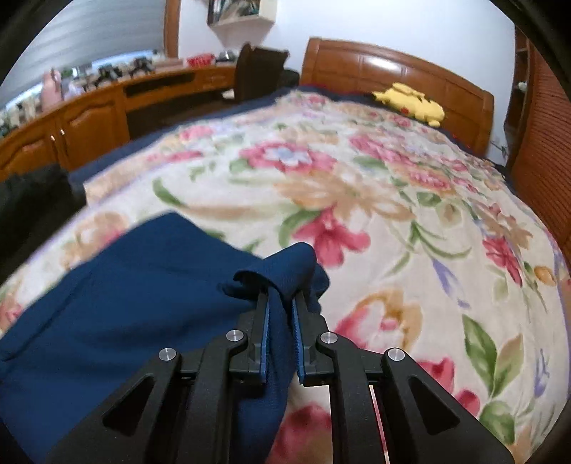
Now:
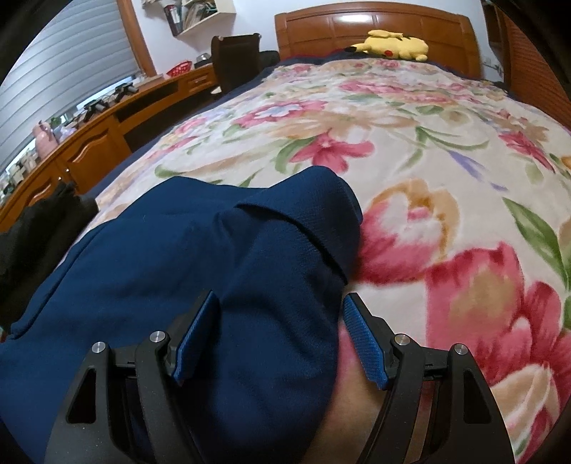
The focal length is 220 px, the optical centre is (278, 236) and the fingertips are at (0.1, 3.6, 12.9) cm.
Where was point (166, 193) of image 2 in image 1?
[167, 237]
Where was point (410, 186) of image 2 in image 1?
[389, 296]
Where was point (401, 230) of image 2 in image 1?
[372, 338]
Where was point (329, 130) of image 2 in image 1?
[333, 206]
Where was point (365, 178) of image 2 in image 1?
[355, 279]
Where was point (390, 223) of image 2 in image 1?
[365, 331]
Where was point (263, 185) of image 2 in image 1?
[262, 255]
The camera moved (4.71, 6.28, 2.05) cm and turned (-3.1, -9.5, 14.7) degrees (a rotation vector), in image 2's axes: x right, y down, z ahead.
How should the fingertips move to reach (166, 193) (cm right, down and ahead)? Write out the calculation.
Same point in image 1: (167, 237)
Lens distortion: too large to triangulate
Depth by eye ≈ 20.7 cm
Right of the camera ≈ -11.8 cm
Down from the camera ≈ -4.5 cm
From the fingertips = (right, down, depth) - fingertips = (-11.8, -4.5, 20.7) - (0.1, 3.6, 12.9) = (-11.9, -8.1, 7.8) cm
Would closing now pinch that exact spot? no
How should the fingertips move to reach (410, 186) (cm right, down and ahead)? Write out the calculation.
Same point in image 1: (389, 296)
Lens distortion: too large to triangulate
Depth by eye ≈ 17.3 cm
Right of the camera ≈ 12.1 cm
Down from the camera ≈ -4.6 cm
From the fingertips = (right, down, depth) - fingertips = (12.1, -4.6, 17.3) - (0.1, 3.6, 12.9) = (12.0, -8.2, 4.4) cm
Would closing now pinch that exact spot? no
